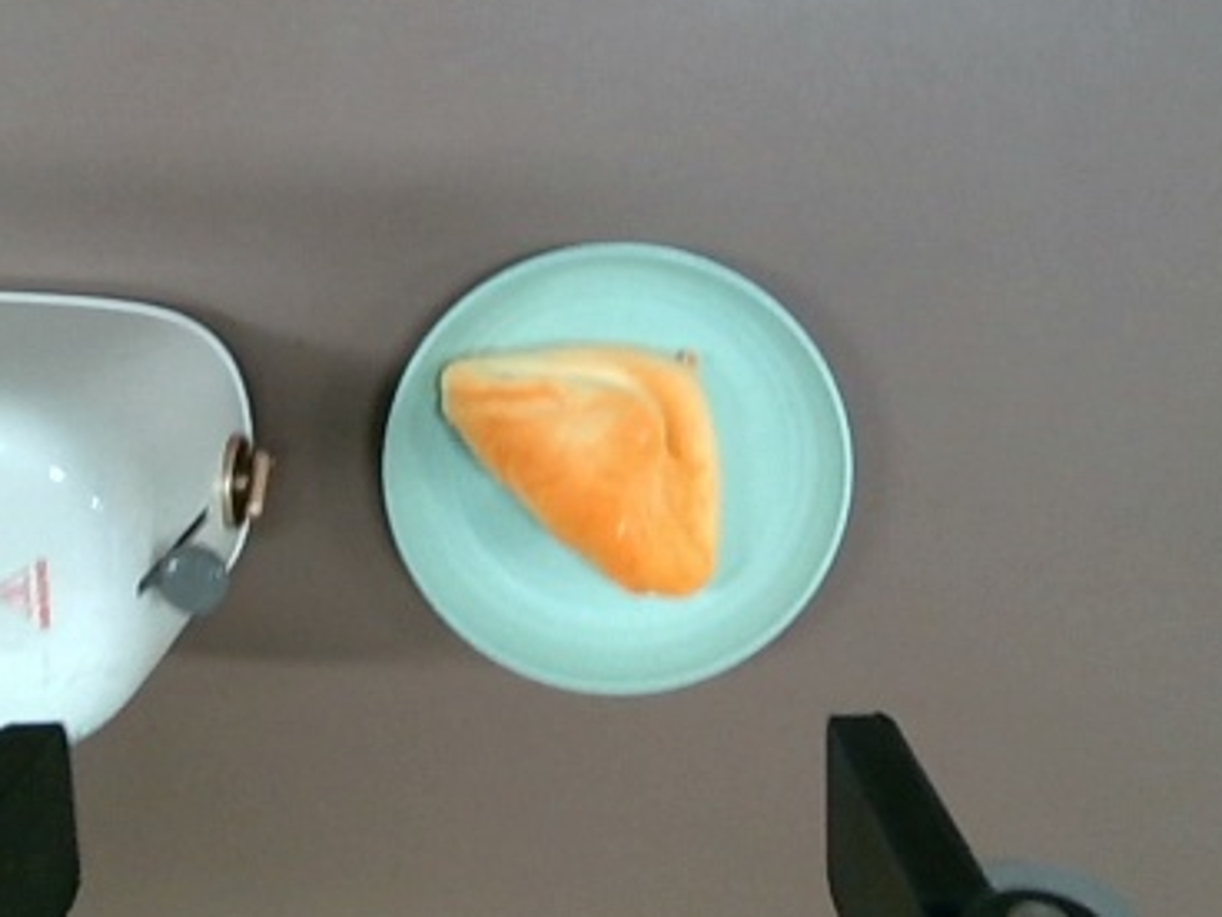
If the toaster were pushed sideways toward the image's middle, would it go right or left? right
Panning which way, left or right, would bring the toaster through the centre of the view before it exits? left
